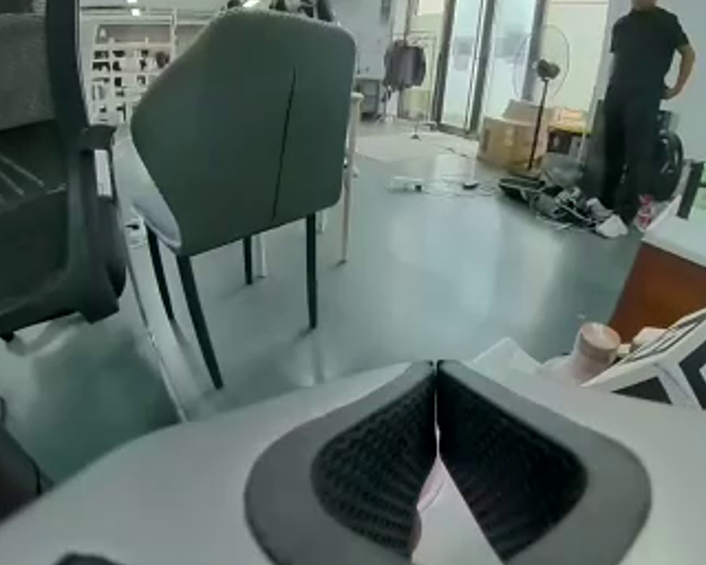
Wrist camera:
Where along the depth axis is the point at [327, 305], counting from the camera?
3.7 ft
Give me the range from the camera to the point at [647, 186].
5.1 ft
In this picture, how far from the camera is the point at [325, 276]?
4.1 ft
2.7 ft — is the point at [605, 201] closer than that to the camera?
nope
